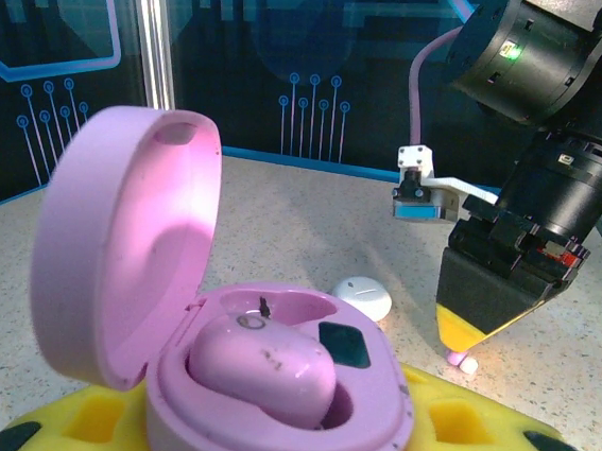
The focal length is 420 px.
[request] In this wrist-camera shot, is the lilac charging case at (129, 217) to the right or the left of the pale earbud at (258, 361)?
[reply] left
[request] relative to the lilac charging case at (129, 217), is the pale earbud at (258, 361) down or up in the photo
[reply] down
